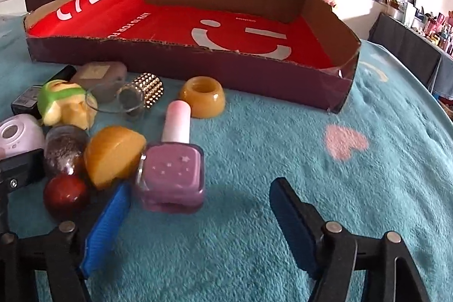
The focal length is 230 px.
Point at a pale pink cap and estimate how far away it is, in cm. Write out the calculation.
Position in the image: (176, 130)
Endpoints: (165, 120), (190, 122)
Size in the image = √((190 - 165)² + (122 - 120)²) = 25 px
Physical size ≈ 1.6 cm
Depth = focal length · physical size / size in the image = 230 · 1.6 / 25 = 14.7 cm
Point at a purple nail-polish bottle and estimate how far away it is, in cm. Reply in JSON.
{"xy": [170, 177], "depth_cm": 11.0}
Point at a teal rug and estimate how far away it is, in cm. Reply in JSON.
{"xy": [213, 277], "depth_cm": 8.9}
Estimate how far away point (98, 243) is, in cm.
6.8
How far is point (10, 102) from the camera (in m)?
0.176
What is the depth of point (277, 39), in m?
0.314
